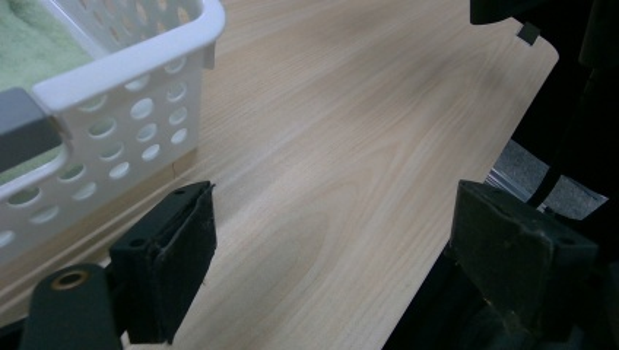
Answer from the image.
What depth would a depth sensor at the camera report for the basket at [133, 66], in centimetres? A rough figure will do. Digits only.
9
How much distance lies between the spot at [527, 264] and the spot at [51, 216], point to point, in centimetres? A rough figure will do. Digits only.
16
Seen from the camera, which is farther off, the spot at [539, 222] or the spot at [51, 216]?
spot at [51, 216]
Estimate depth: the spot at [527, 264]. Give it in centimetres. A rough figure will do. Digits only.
7
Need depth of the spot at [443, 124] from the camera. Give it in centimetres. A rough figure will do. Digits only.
24
